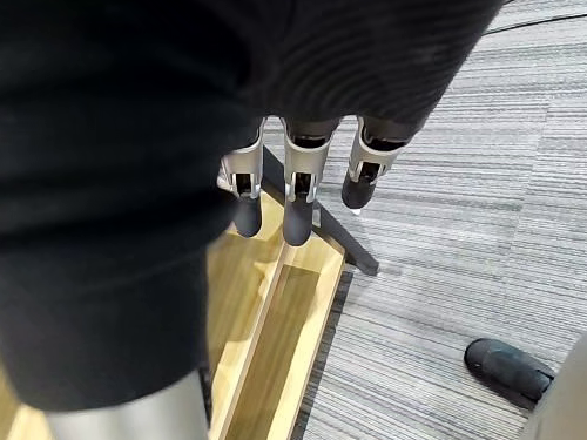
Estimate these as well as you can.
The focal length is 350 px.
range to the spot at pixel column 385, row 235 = 63.9 cm
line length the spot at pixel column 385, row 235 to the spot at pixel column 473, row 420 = 30.9 cm
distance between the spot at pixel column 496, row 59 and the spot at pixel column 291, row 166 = 67.2 cm
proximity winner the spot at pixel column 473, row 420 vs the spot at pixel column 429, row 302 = The spot at pixel column 473, row 420
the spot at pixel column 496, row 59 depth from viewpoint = 66.2 cm
